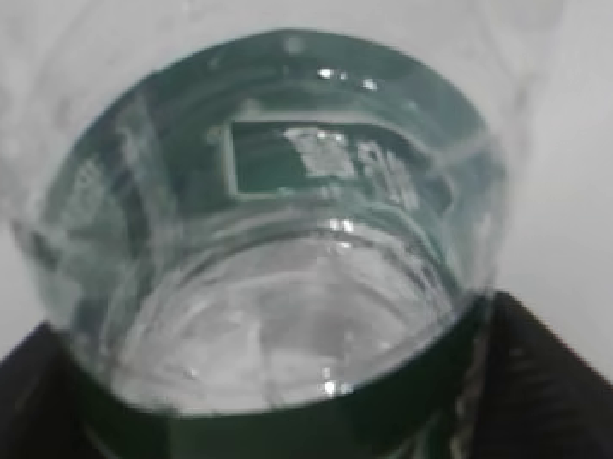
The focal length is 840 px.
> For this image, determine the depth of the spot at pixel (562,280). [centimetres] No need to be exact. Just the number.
24
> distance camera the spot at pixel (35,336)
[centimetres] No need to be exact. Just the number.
10
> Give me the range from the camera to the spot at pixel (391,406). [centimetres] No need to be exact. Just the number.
9
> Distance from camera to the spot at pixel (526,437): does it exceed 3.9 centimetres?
yes
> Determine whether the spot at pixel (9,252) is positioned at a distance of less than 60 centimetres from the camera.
yes
